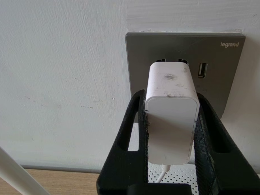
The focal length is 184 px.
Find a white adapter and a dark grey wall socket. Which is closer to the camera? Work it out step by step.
White adapter: at (172, 127), depth: about 11.1 cm
Dark grey wall socket: at (220, 70), depth: about 14.0 cm
Depths: 11.1 < 14.0
Closer to the camera: white adapter
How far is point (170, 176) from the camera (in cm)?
21.6
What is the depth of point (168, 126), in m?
0.110
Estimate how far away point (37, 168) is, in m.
0.260
